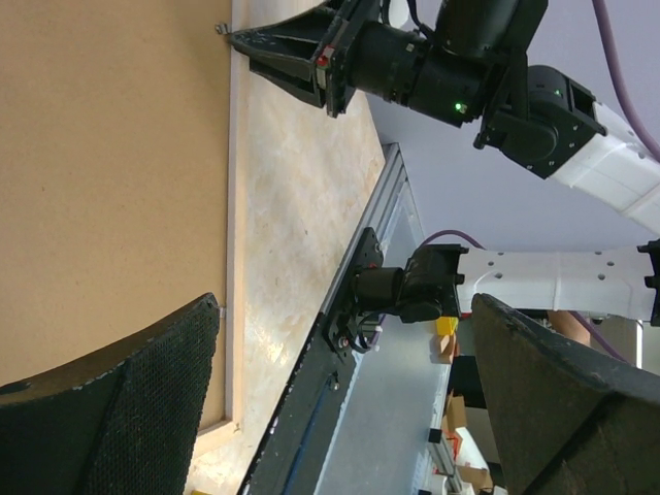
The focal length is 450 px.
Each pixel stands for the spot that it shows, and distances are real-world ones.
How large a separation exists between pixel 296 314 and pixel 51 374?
0.41m

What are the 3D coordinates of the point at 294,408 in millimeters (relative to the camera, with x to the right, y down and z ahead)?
(-37, 170, 471)

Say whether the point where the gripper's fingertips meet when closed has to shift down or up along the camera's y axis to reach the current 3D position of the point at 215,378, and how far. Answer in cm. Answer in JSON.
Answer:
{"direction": "down", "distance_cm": 9.0}

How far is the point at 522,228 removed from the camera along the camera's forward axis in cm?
83.9

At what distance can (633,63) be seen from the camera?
1.900 ft

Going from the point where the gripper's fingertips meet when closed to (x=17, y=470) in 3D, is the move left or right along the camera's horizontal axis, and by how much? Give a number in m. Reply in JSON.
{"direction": "left", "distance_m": 0.046}

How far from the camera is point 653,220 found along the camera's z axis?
1.209 ft

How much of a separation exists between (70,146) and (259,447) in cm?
30.6

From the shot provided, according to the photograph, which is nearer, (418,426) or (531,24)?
(531,24)

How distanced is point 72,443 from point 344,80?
0.35 m

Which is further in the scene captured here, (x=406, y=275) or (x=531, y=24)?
(x=406, y=275)

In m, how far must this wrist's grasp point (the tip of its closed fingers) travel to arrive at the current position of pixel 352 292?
0.44

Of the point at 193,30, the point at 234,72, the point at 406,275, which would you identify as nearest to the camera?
the point at 193,30

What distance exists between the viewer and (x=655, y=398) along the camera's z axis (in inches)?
2.49

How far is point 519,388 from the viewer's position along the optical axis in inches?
4.19

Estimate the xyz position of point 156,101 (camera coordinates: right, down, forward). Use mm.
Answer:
(-125, -105, 324)

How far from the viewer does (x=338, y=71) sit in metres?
0.36

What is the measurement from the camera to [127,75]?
302 mm

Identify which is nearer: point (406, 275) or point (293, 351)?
point (293, 351)

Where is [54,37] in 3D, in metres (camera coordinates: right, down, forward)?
(-0.158, -0.120, 0.258)

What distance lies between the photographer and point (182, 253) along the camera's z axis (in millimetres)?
343

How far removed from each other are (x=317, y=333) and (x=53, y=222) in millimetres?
320

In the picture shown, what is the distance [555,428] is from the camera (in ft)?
0.29

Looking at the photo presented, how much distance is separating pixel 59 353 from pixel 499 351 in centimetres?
24.5

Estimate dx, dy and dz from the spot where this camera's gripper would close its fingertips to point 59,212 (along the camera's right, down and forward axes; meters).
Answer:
(-0.160, -0.039, 0.110)

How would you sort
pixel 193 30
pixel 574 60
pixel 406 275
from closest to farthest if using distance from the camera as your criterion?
1. pixel 193 30
2. pixel 406 275
3. pixel 574 60

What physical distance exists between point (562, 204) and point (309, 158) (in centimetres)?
50.9
